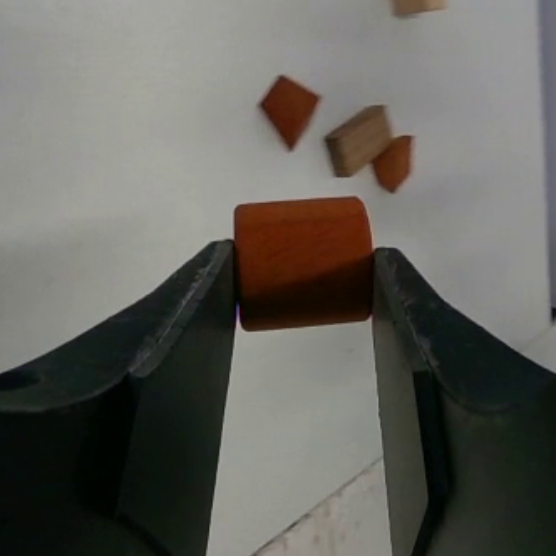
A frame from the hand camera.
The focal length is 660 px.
Q: Subtracting the camera distance of the red-brown wedge block at <305, 250> from that of the tan block at <360, 139>, is the result positive or negative?
A: positive
Q: In a depth map from this camera where larger values mean farther, would the tan block at <360, 139> have a larger value than the red-brown wedge block at <305, 250>?
A: yes
Q: Reading the image line by line, starting at the top like a page of text, which of the tan block at <360, 139> or the red-brown wedge block at <305, 250> comes earlier?
A: the tan block
